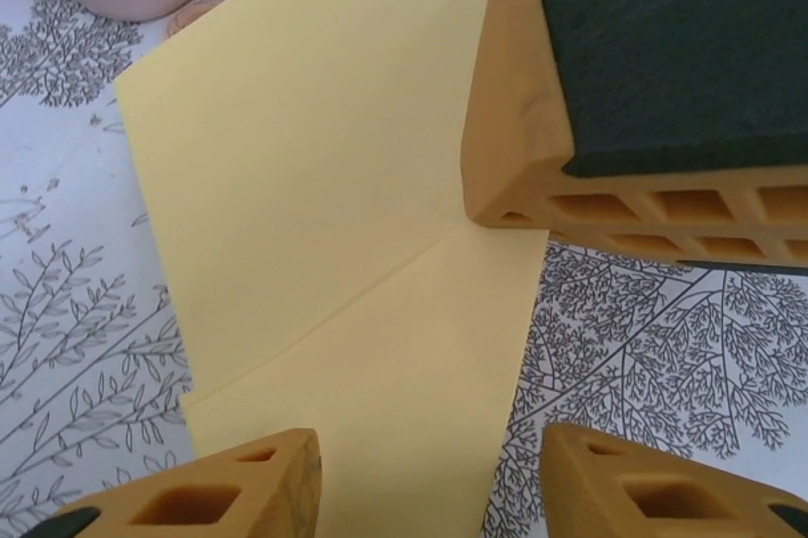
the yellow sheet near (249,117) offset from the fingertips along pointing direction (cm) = 7.7
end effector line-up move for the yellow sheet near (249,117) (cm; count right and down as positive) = -5.0, -4.5
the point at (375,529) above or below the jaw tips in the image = below
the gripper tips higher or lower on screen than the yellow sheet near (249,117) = lower
